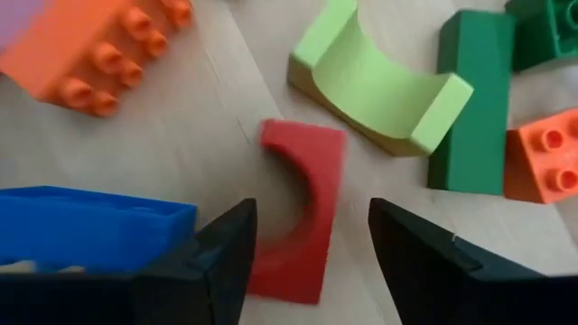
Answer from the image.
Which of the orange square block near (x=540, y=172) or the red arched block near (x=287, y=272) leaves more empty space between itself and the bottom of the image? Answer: the orange square block
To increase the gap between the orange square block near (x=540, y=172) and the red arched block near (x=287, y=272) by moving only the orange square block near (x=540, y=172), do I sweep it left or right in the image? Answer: right
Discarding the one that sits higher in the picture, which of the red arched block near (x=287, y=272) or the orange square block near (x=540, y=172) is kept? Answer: the red arched block
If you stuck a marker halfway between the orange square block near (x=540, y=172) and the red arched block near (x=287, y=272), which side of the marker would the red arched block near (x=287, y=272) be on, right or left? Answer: left
